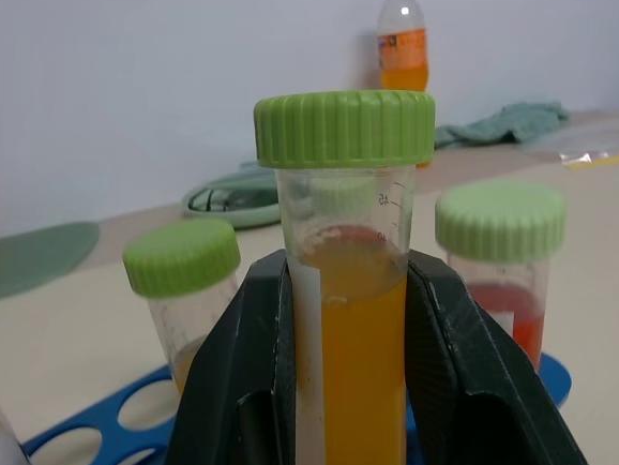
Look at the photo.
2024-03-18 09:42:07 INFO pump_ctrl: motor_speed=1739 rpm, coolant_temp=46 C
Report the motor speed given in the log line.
The motor speed is 1739 rpm.
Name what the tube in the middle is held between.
Two black gripper fingers
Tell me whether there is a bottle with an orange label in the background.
Yes, there is.
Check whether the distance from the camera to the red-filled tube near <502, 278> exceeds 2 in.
Yep
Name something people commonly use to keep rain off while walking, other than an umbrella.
A raincoat
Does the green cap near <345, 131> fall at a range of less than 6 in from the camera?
Yep
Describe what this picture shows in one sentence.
A black gripper holds a clear, green-capped tube of orange liquid, with two more green-capped tubes, a blue rack and a soda bottle on the table behind it.
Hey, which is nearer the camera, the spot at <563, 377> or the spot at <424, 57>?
The spot at <563, 377>
